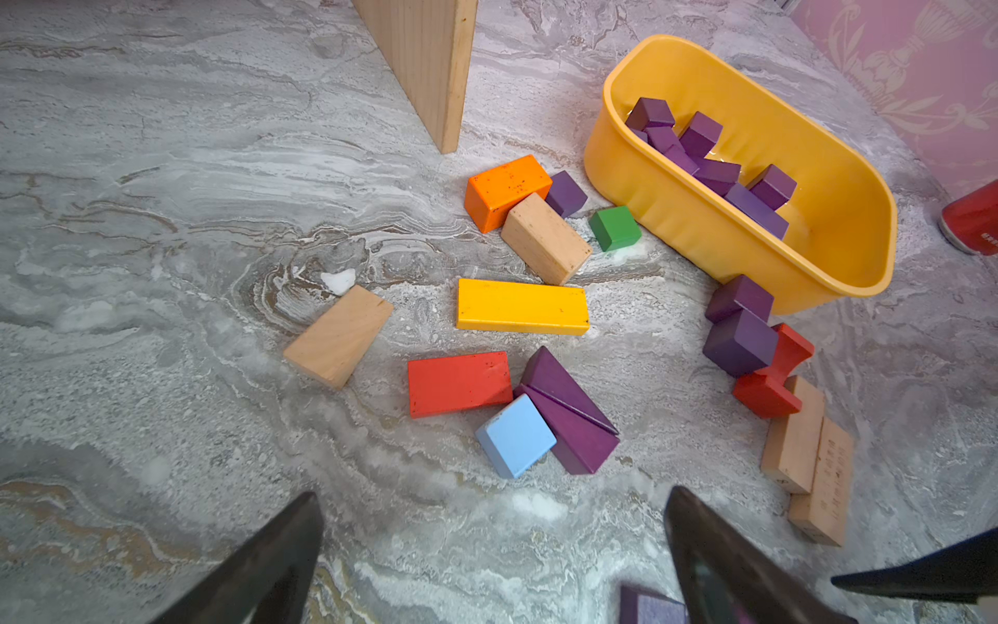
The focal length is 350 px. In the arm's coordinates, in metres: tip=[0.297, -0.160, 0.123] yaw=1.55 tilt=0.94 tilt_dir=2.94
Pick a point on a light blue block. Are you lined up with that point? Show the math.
Light blue block: pixel (514, 436)
Where the gripper would land if lowered straight down: (449, 496)
Offset right in the picture ≈ 0.029 m
Offset up in the picture ≈ 0.027 m
Picture right, in the arm's axes = (cos(yaw), sin(yaw)) = (cos(1.55), sin(1.55)) = (0.021, 1.000)
Picture up, in the arm's axes = (-sin(yaw), cos(yaw)) = (-1.000, 0.021)
Move = offset right · picture right + offset up · picture up = 0.029 · (0.021, 1.000) + 0.027 · (-1.000, 0.021) = (-0.026, 0.030) m
Target = tip + move = (0.297, -0.160) + (-0.026, 0.030) = (0.271, -0.130) m
Length of the move = √((-0.026)² + 0.030²) = 0.040 m
Lined up (within 0.02 m)? 0.040 ≥ 0.02, so no
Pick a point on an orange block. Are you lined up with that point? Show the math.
Orange block: pixel (500, 187)
Where the gripper would land if lowered straight down: (449, 496)
Offset right in the picture ≈ 0.024 m
Offset up in the picture ≈ 0.186 m
Picture right, in the arm's axes = (cos(yaw), sin(yaw)) = (cos(1.55), sin(1.55)) = (0.021, 1.000)
Picture up, in the arm's axes = (-sin(yaw), cos(yaw)) = (-1.000, 0.021)
Move = offset right · picture right + offset up · picture up = 0.024 · (0.021, 1.000) + 0.186 · (-1.000, 0.021) = (-0.185, 0.028) m
Target = tip + move = (0.297, -0.160) + (-0.185, 0.028) = (0.112, -0.132) m
Length of the move = √((-0.185)² + 0.028²) = 0.187 m
Lined up (within 0.02 m)? 0.187 ≥ 0.02, so no
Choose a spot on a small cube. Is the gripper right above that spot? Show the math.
Small cube: pixel (615, 226)
Where the gripper would land if lowered straight down: (449, 496)
Offset right in the picture ≈ 0.121 m
Offset up in the picture ≈ 0.179 m
Picture right, in the arm's axes = (cos(yaw), sin(yaw)) = (cos(1.55), sin(1.55)) = (0.021, 1.000)
Picture up, in the arm's axes = (-sin(yaw), cos(yaw)) = (-1.000, 0.021)
Move = offset right · picture right + offset up · picture up = 0.121 · (0.021, 1.000) + 0.179 · (-1.000, 0.021) = (-0.176, 0.125) m
Target = tip + move = (0.297, -0.160) + (-0.176, 0.125) = (0.121, -0.035) m
Length of the move = √((-0.176)² + 0.125²) = 0.216 m
Lined up (within 0.02 m)? 0.216 ≥ 0.02, so no
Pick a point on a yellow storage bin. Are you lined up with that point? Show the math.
Yellow storage bin: pixel (833, 258)
Where the gripper would land if lowered straight down: (449, 496)
Offset right in the picture ≈ 0.317 m
Offset up in the picture ≈ 0.167 m
Picture right, in the arm's axes = (cos(yaw), sin(yaw)) = (cos(1.55), sin(1.55)) = (0.021, 1.000)
Picture up, in the arm's axes = (-sin(yaw), cos(yaw)) = (-1.000, 0.021)
Move = offset right · picture right + offset up · picture up = 0.317 · (0.021, 1.000) + 0.167 · (-1.000, 0.021) = (-0.160, 0.321) m
Target = tip + move = (0.297, -0.160) + (-0.160, 0.321) = (0.137, 0.161) m
Length of the move = √((-0.160)² + 0.321²) = 0.359 m
Lined up (within 0.02 m)? 0.359 ≥ 0.02, so no
